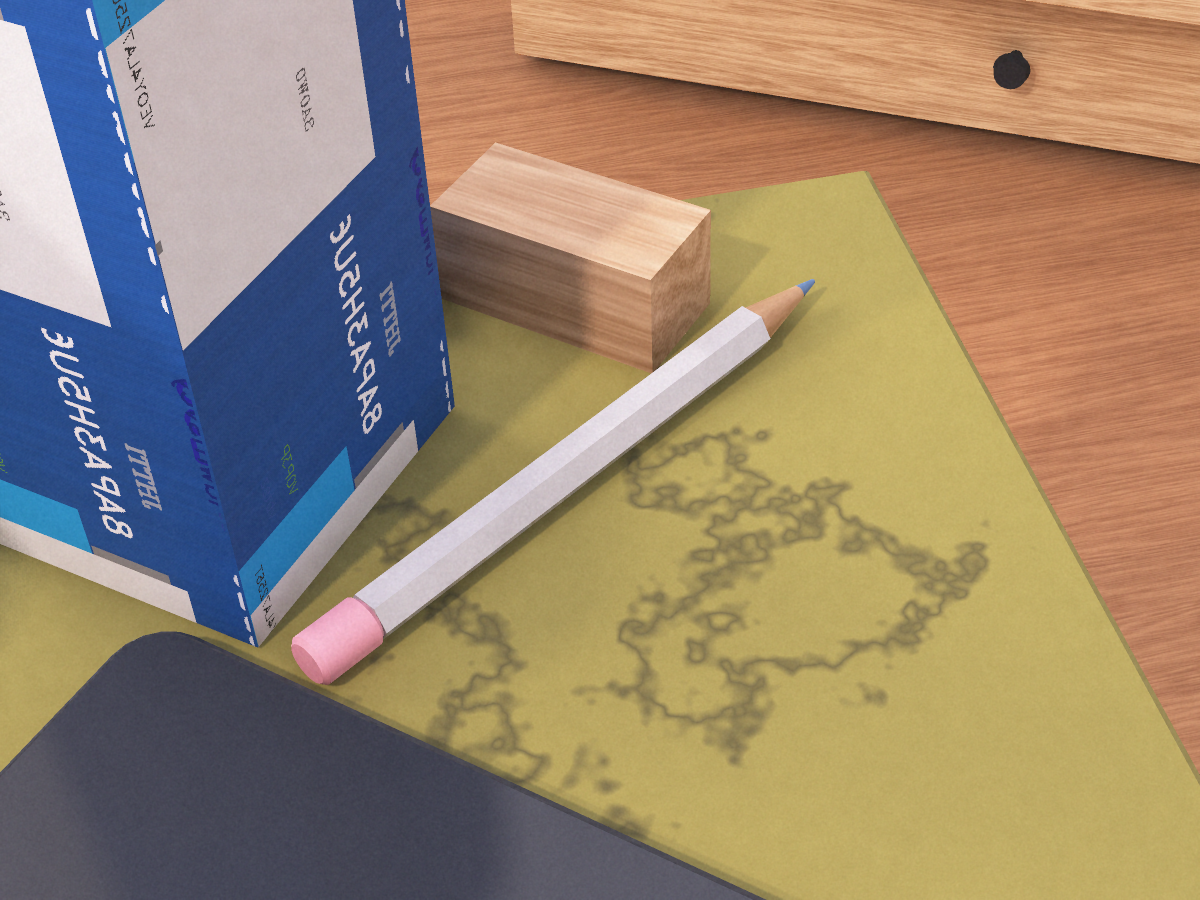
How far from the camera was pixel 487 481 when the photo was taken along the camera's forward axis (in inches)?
14.79

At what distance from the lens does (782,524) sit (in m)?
0.36

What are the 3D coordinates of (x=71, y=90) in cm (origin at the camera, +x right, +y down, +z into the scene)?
(-7.5, -5.1, 26.5)

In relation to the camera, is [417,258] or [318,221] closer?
[318,221]

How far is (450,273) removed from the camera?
410 mm

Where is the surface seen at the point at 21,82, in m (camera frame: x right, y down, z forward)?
(-0.084, -0.053, 0.269)

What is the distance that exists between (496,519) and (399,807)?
2.59 inches

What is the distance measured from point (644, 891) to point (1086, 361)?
1.05 meters

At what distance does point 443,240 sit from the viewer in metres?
0.41

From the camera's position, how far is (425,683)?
13.35 inches

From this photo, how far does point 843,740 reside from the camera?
0.33 meters

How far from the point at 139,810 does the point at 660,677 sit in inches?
3.71

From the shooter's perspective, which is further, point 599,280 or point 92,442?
point 599,280

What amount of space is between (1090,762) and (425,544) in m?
0.13

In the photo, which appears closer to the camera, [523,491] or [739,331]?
[523,491]

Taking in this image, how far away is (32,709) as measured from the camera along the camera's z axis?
1.109 ft

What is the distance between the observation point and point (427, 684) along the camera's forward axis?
13.34 inches
